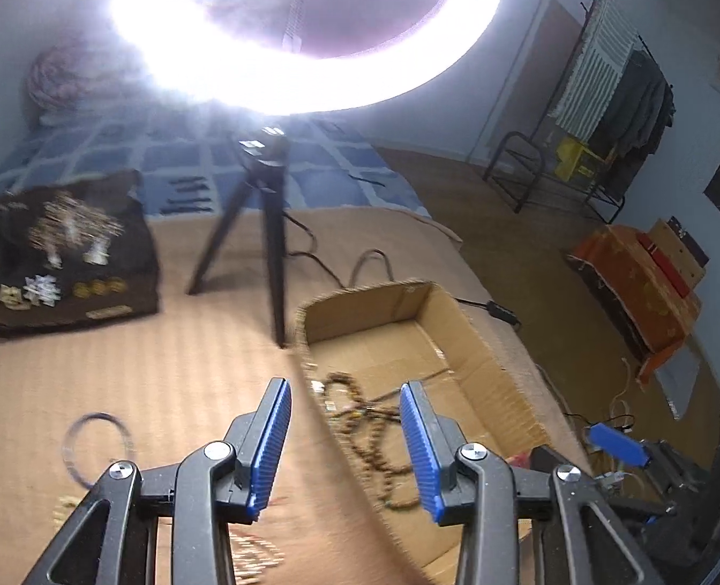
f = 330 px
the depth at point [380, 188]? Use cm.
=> Maybe 62.3cm.
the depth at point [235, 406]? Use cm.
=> Maybe 26.2cm.
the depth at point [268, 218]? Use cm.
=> Maybe 26.4cm.
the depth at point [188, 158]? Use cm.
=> Maybe 54.0cm.
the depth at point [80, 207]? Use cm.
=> Maybe 19.4cm.
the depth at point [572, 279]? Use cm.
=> Maybe 133.1cm.
